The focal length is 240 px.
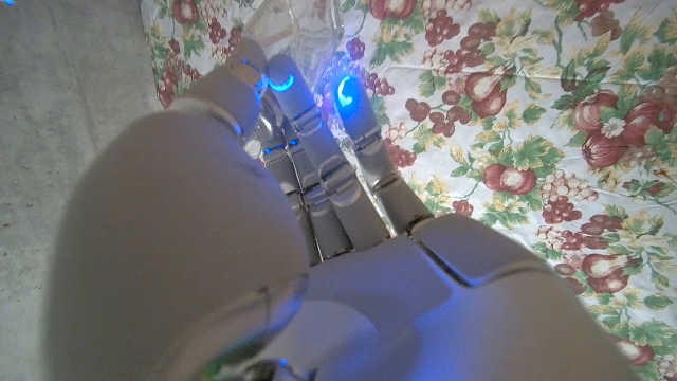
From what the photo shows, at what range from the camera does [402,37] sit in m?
0.505

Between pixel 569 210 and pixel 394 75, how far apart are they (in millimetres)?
447

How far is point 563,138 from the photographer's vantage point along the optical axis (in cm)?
46.0

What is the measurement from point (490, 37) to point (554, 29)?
3.91 inches

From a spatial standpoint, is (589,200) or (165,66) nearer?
(589,200)

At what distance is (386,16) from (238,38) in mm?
401

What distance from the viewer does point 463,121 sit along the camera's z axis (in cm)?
50.8

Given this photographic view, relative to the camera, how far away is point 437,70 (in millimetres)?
500

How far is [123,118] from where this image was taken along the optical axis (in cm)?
77.3

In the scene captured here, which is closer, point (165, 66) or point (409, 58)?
point (409, 58)

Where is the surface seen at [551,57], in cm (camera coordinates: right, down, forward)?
(40.2, -23.4, 43.5)

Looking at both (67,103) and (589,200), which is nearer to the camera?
(589,200)

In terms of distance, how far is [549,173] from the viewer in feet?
1.579

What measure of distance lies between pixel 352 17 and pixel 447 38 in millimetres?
209

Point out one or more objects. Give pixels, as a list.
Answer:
- clear shaker (302, 25)

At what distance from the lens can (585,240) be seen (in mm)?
490

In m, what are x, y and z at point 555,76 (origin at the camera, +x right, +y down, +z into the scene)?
(0.414, -0.204, 0.440)

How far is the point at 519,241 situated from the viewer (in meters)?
0.535
